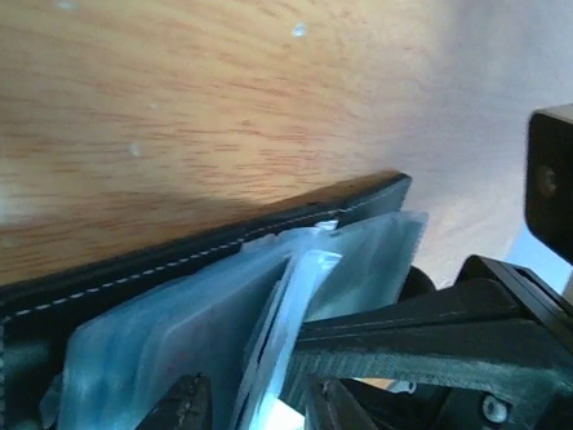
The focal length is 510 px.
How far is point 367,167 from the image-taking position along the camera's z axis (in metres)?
0.163

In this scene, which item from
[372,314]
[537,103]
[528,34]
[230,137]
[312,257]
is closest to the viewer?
[230,137]

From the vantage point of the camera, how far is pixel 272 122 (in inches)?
4.30

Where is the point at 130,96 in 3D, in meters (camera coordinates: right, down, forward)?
(-0.024, -0.018, 0.076)

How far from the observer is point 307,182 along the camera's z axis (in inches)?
5.29

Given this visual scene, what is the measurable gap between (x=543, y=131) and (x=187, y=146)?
0.367 ft

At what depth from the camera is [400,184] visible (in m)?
0.186

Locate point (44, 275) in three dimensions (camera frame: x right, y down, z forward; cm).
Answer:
(-3.8, 1.0, 7.7)

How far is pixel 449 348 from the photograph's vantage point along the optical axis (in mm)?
138

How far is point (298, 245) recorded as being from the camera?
12.7 cm

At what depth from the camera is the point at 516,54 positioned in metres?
0.252

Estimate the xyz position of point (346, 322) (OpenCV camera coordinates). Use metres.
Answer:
(0.018, 0.032, 0.151)

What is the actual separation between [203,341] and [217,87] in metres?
0.049

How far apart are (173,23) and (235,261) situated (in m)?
0.052

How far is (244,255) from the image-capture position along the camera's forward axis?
11.4 centimetres

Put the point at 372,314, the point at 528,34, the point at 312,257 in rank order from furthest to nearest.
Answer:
the point at 528,34, the point at 372,314, the point at 312,257

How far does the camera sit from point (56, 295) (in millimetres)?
76

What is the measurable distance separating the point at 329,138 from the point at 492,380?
7.5cm

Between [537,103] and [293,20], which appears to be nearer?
[293,20]

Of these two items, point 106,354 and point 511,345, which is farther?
point 511,345

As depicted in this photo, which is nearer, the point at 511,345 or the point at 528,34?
the point at 511,345
